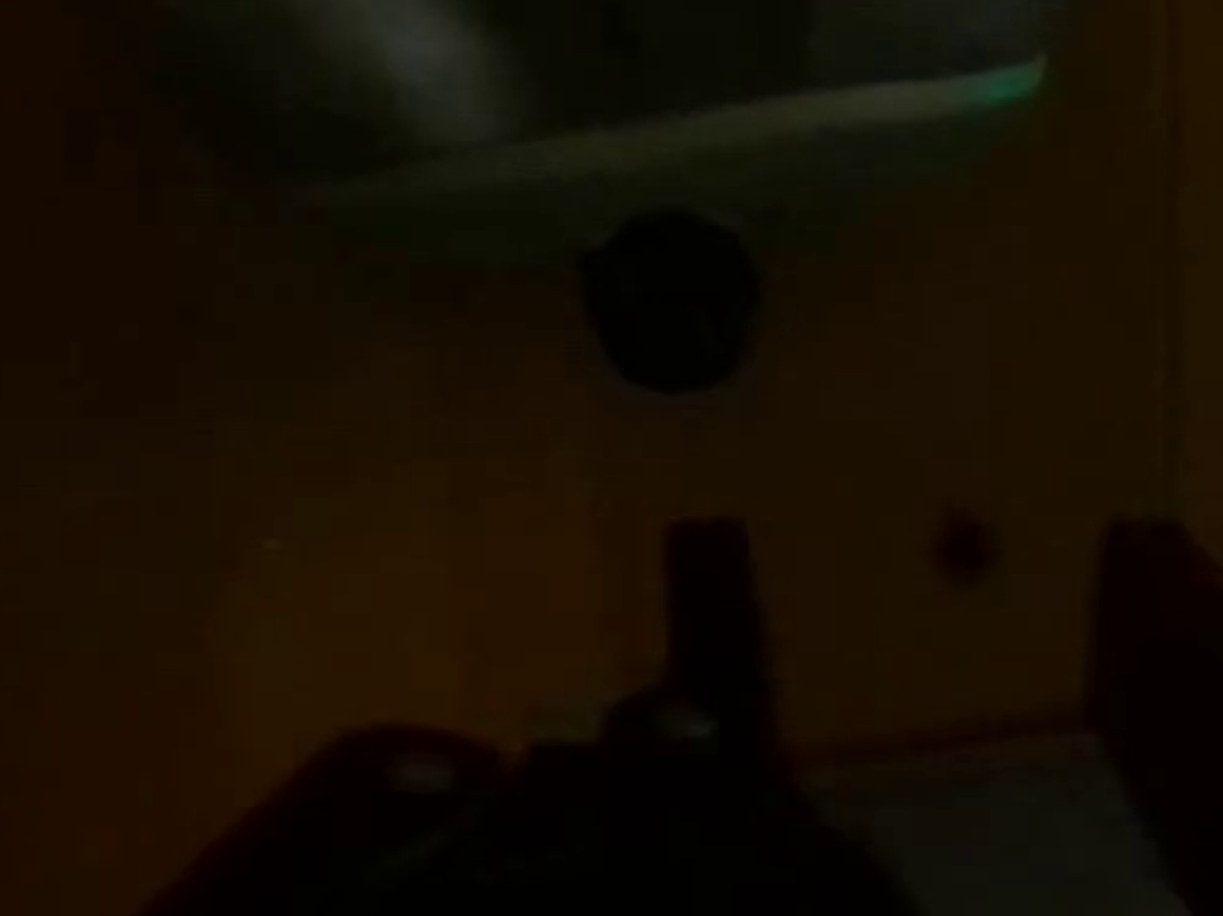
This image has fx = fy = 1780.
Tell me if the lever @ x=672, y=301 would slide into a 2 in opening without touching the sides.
yes
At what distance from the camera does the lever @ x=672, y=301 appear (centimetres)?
21
